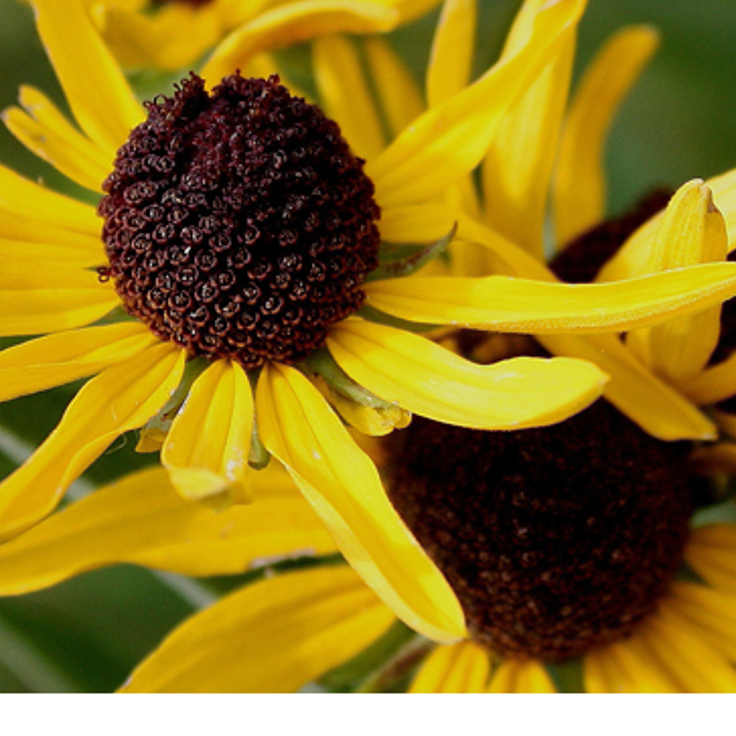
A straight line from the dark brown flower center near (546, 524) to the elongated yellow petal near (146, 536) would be 23 mm long.
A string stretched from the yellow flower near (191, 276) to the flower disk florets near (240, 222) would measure 4 mm.
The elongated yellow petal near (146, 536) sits 119 mm from the camera.
